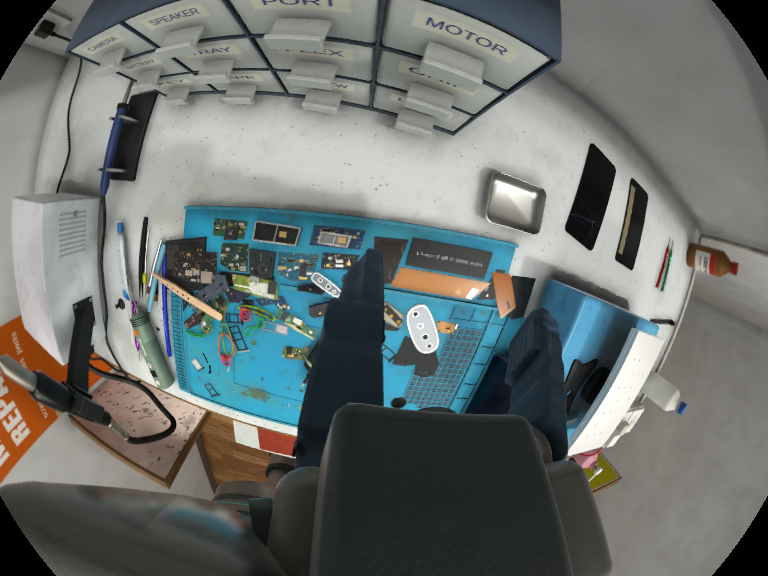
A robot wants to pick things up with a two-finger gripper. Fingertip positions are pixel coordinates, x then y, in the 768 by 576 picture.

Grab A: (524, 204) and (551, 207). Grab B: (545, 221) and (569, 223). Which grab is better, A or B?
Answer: A

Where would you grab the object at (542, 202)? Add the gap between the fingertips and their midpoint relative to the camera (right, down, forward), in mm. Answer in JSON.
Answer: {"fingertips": [[507, 237], [518, 172]], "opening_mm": 82, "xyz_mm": [153, -98, 274]}

